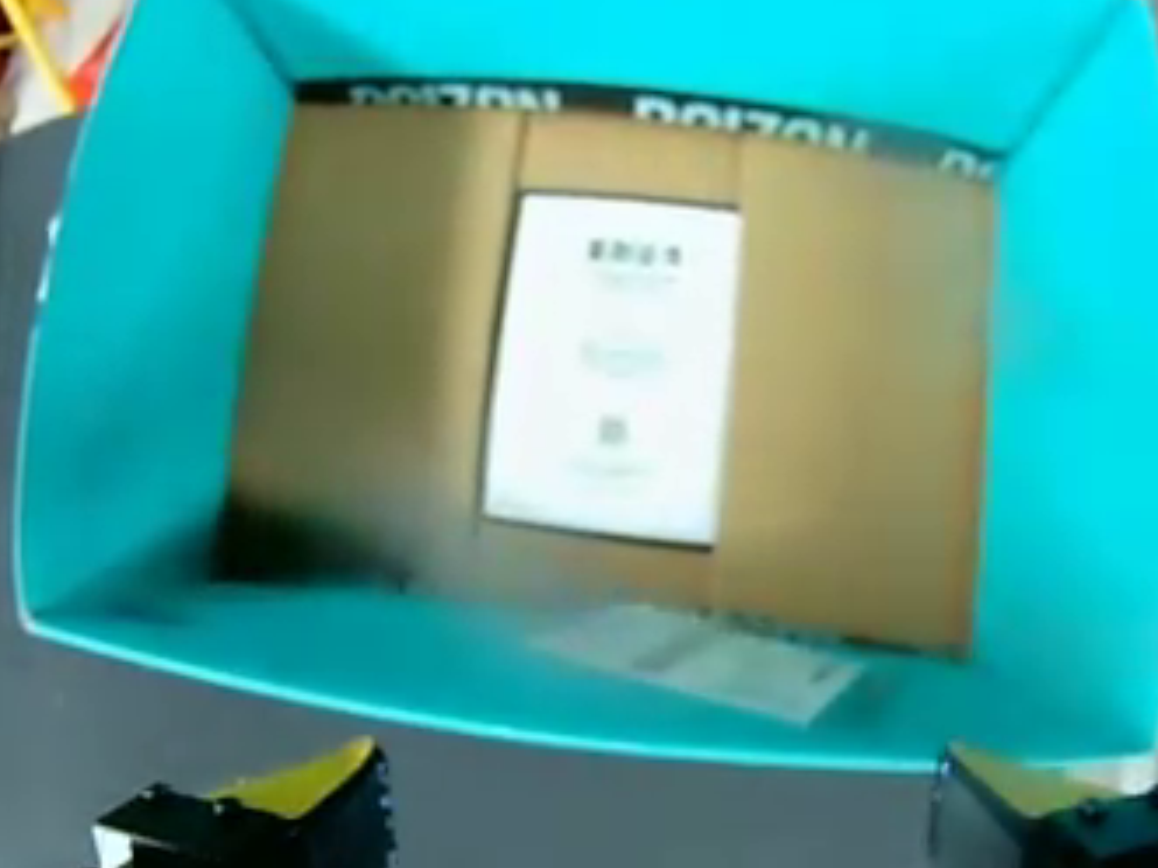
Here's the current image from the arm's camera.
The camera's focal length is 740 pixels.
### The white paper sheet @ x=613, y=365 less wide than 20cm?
yes

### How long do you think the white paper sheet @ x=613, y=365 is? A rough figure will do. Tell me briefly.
Somewhere around 16cm.

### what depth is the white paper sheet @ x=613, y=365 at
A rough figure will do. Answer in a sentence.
Its depth is about 34cm.

